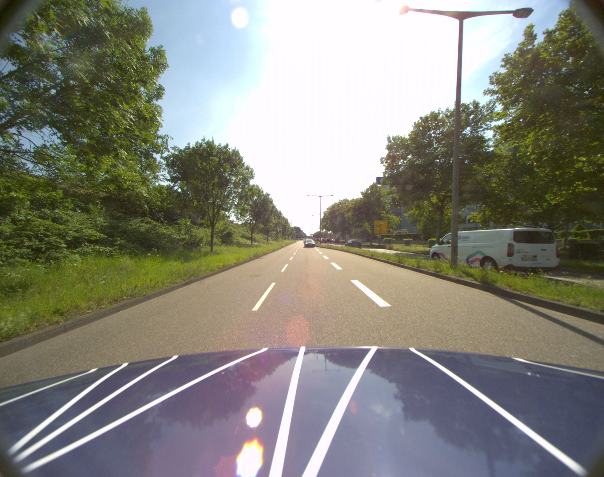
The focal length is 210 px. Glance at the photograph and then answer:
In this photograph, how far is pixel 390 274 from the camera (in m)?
9.50

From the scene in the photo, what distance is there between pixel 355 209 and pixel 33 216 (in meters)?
44.0

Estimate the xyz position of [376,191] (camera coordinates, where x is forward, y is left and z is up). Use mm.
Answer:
(45228, -15610, 10434)

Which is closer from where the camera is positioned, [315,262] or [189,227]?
[315,262]

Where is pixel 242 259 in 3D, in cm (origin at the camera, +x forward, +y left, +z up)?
(1562, 444, -134)

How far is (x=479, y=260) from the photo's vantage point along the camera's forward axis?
9294 mm

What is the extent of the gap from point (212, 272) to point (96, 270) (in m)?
4.39

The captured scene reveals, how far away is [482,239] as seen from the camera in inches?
364

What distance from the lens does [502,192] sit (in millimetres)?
22428

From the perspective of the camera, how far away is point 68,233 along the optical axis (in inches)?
393

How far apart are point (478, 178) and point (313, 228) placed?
5748 centimetres

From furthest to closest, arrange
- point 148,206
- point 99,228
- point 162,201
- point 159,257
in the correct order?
point 162,201
point 148,206
point 99,228
point 159,257

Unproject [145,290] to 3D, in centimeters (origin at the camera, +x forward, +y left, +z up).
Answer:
(641, 478, -148)

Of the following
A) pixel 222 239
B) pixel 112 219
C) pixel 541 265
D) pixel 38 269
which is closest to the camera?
pixel 541 265

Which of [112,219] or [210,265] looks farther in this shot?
[112,219]

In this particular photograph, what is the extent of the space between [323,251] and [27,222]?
22.6m

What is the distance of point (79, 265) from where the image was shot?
29.4 feet

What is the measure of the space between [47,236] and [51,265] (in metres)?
1.76

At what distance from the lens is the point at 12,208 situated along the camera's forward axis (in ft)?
30.4

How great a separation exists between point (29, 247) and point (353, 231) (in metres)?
72.6

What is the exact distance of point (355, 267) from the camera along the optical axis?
40.0 feet

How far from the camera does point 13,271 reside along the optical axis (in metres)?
7.29

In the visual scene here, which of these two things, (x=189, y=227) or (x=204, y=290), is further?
(x=189, y=227)
